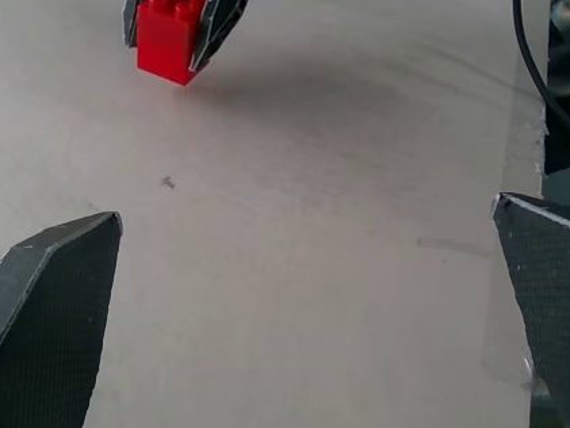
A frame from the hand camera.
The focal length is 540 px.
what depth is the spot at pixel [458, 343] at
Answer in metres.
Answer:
About 0.214m
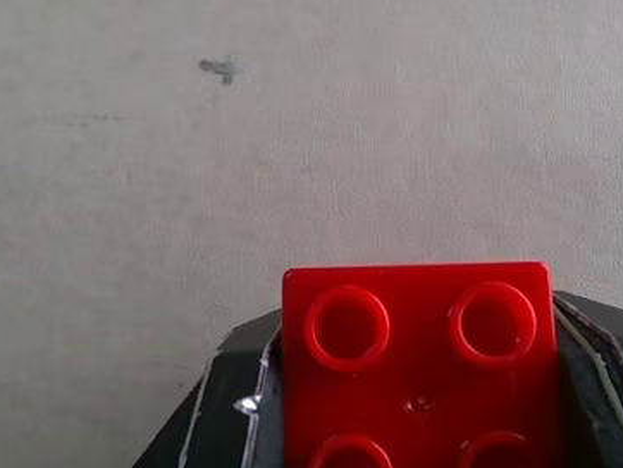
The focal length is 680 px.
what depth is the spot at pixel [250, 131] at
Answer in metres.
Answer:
About 0.140m
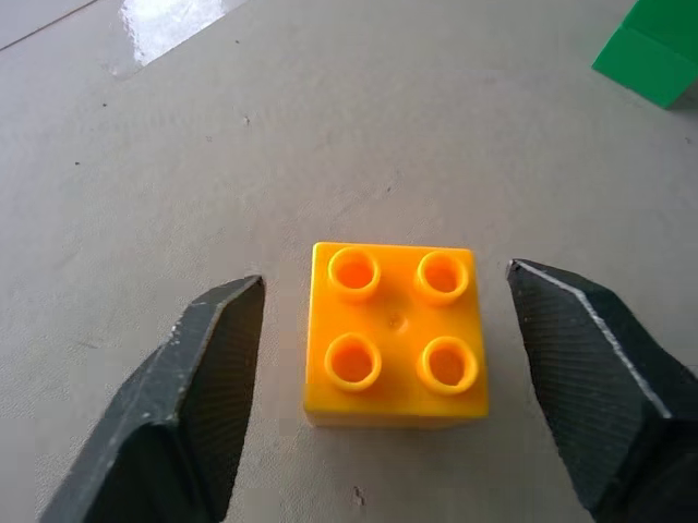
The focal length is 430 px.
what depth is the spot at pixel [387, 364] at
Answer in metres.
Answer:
About 0.078m
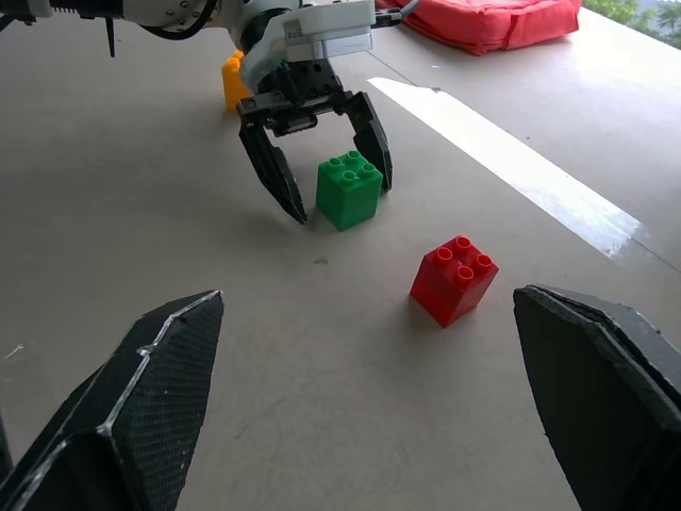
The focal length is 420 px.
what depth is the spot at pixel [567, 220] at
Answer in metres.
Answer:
About 0.311m
